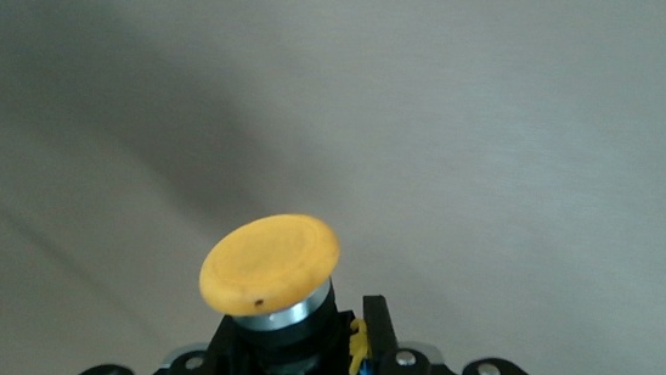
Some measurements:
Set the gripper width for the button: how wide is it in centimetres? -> About 3.9 centimeters.
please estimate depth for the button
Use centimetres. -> About 12.8 centimeters.
